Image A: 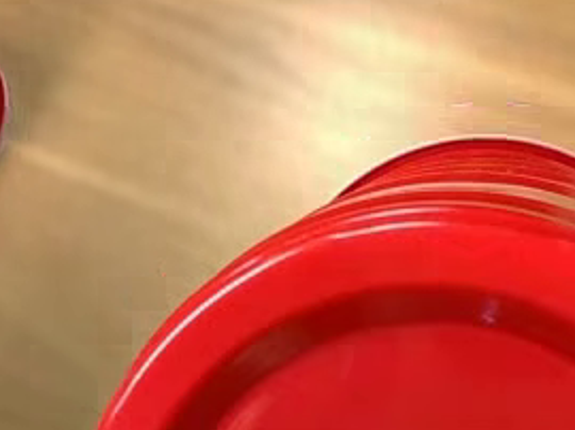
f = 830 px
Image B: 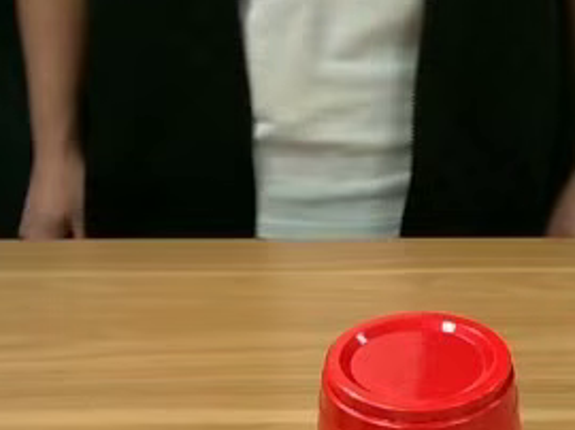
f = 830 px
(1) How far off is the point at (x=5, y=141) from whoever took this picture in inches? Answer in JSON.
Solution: {"value_in": 32.0}
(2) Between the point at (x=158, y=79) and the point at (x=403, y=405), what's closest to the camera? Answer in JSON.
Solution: {"value": "point at (x=403, y=405)"}
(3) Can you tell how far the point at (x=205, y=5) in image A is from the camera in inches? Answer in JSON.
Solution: {"value_in": 16.5}
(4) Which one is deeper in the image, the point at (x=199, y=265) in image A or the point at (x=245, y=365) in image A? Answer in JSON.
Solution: {"value": "point at (x=199, y=265) in image A"}
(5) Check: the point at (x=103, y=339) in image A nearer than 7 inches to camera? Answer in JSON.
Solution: {"value": false}
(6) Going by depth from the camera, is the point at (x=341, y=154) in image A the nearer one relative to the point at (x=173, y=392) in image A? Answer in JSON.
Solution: {"value": false}
